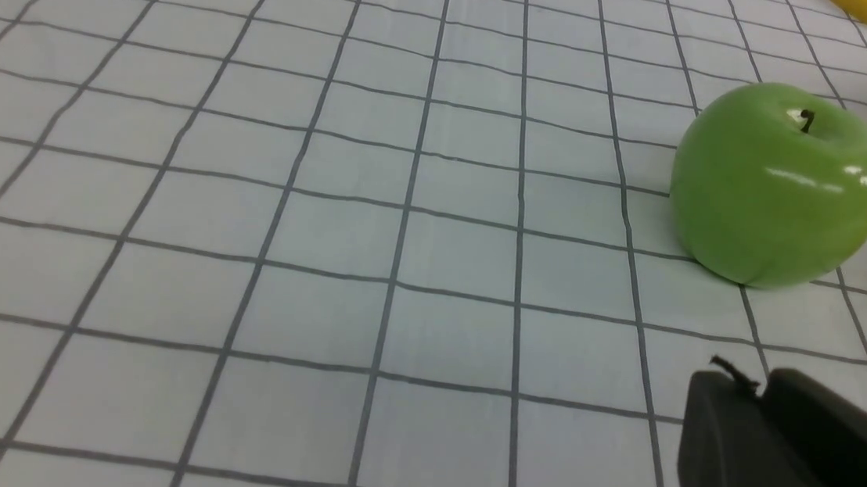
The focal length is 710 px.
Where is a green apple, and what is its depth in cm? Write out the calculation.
Pixel: (778, 168)
Endpoints: (737, 281), (814, 96)
Apparent span = sqrt((814 - 737)**2 + (281 - 96)**2) = 200 px
Real span ~ 7.8 cm
Depth = focal length * real span / apparent span = 710 * 7.8 / 200 = 27.7 cm
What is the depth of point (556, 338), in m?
0.26
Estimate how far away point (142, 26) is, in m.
0.34
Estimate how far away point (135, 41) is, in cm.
33.6
